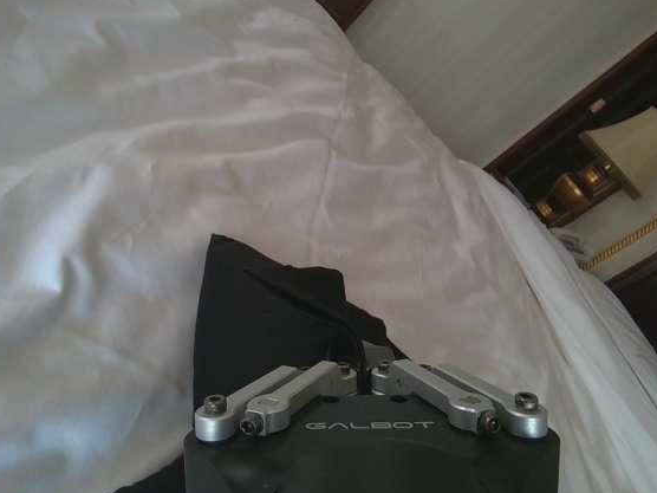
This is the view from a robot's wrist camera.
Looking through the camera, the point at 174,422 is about 25 centimetres away.
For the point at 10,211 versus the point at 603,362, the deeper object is the point at 603,362.
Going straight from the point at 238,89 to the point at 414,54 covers 301 centimetres.
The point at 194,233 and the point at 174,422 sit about 14 centimetres from each other.
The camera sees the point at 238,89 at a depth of 57 centimetres.
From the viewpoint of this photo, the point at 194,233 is 35 centimetres away.
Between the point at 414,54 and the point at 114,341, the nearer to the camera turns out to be the point at 114,341.
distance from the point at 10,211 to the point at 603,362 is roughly 107 centimetres
